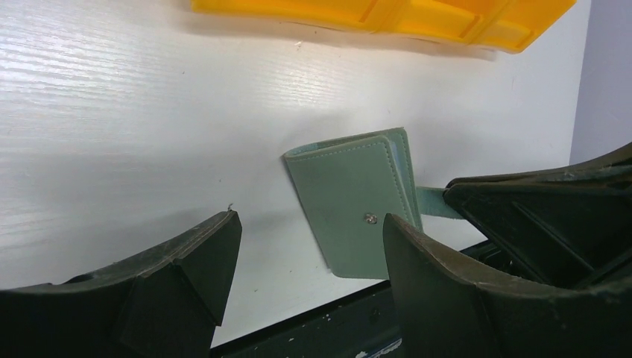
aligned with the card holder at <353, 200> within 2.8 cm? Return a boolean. False
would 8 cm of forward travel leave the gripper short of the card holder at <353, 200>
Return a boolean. False
